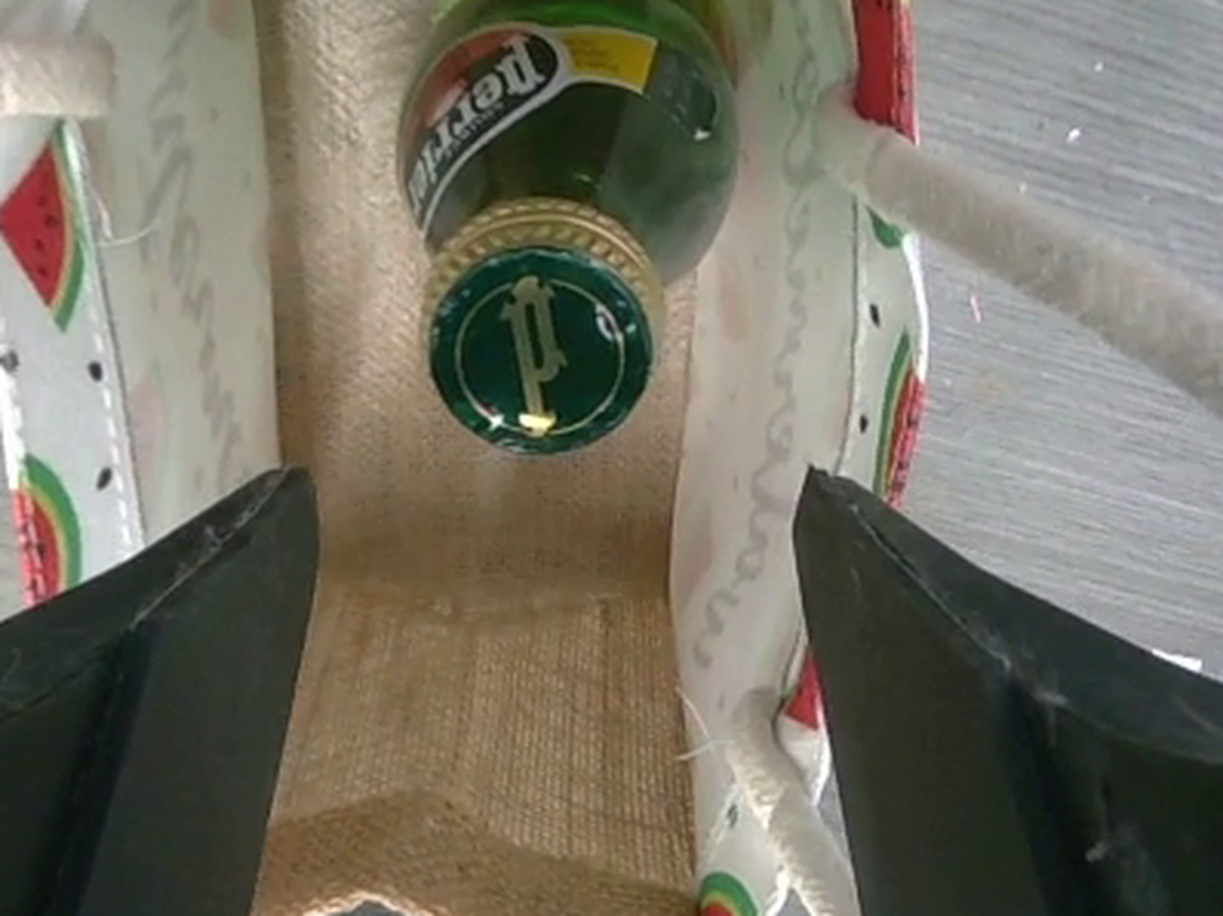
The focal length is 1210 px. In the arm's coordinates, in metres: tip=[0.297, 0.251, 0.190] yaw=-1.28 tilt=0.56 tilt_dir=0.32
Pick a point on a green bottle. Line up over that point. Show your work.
Green bottle: at (570, 127)
Where the gripper would land: (573, 216)
Offset right in the image ≈ 0.002 m
Offset up in the image ≈ 0.041 m
Image right, in the arm's axes = (cos(yaw), sin(yaw)) = (cos(-1.28), sin(-1.28)) = (0.287, -0.958)
Image up, in the arm's axes = (-sin(yaw), cos(yaw)) = (0.958, 0.287)
Move = offset right × image right + offset up × image up = 0.002 × (0.287, -0.958) + 0.041 × (0.958, 0.287) = (0.040, 0.010) m
Goal = tip + move = (0.297, 0.251) + (0.040, 0.010) = (0.337, 0.261) m
Distance to move = √(0.040² + 0.010²) = 0.041 m
Lined up before moving (within 0.02 m)? 0.041 ≥ 0.02, so no
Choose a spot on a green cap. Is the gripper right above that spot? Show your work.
Green cap: at (542, 308)
Where the gripper would land: (573, 216)
Offset right in the image ≈ 0.000 m
Offset up in the image ≈ 0.027 m (as if seen from straight overhead; perspective puts the point's pixel below the landing spot)
Image right, in the arm's axes = (cos(yaw), sin(yaw)) = (cos(-1.28), sin(-1.28)) = (0.287, -0.958)
Image up, in the arm's axes = (-sin(yaw), cos(yaw)) = (0.958, 0.287)
Move = offset right × image right + offset up × image up = 0.000 × (0.287, -0.958) + 0.027 × (0.958, 0.287) = (0.026, 0.008) m
Goal = tip + move = (0.297, 0.251) + (0.026, 0.008) = (0.323, 0.259) m
Distance to move = √(0.026² + 0.008²) = 0.027 m
Lined up (within 0.02 m)? 0.027 ≥ 0.02, so no
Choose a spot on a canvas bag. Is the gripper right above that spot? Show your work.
Canvas bag: at (536, 634)
Where the gripper would land: (573, 216)
Offset right in the image ≈ -0.008 m
Offset up in the image ≈ -0.098 m
Image right, in the arm's axes = (cos(yaw), sin(yaw)) = (cos(-1.28), sin(-1.28)) = (0.287, -0.958)
Image up, in the arm's axes = (-sin(yaw), cos(yaw)) = (0.958, 0.287)
Move = offset right × image right + offset up × image up = -0.008 × (0.287, -0.958) + (-0.098) × (0.958, 0.287) = (-0.096, -0.020) m
Goal = tip + move = (0.297, 0.251) + (-0.096, -0.020) = (0.201, 0.231) m
Distance to move = √((-0.096)² + (-0.020)²) = 0.098 m
Lined up (within 0.02 m)? 0.098 ≥ 0.02, so no
